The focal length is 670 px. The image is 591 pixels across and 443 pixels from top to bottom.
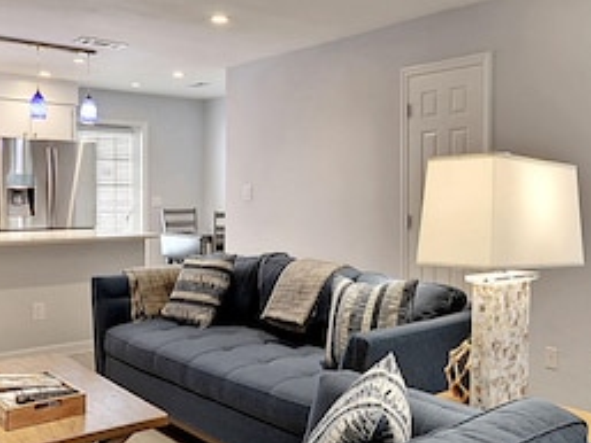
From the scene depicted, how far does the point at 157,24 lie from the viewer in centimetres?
476

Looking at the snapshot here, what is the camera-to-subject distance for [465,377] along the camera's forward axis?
7.44ft

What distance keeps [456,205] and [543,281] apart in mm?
2045

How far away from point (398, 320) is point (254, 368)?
0.69 metres

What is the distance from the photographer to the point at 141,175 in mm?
8543

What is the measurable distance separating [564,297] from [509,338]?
1796 mm

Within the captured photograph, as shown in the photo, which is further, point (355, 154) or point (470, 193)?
point (355, 154)

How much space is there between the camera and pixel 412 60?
4386 mm

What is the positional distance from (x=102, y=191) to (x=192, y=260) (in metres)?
4.56

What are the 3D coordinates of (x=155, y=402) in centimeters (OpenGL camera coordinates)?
(-69, -92, -356)

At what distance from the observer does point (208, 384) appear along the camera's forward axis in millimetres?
3093

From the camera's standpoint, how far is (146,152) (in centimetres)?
854

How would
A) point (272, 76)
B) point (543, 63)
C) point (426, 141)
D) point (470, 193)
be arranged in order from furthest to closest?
point (272, 76)
point (426, 141)
point (543, 63)
point (470, 193)

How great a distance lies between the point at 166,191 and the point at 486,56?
18.4 ft

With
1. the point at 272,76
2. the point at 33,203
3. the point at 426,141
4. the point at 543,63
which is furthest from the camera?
the point at 33,203

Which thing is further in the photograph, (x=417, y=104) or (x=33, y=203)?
(x=33, y=203)

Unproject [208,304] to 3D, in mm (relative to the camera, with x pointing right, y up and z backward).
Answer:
(-472, -461, -3887)

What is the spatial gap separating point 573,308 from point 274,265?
1690mm

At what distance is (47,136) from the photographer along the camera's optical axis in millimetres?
7366

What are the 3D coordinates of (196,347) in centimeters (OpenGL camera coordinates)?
(-47, -62, -343)

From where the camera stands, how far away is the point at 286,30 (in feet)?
15.7

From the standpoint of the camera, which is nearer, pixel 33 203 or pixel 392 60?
pixel 392 60

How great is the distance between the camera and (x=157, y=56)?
19.5ft
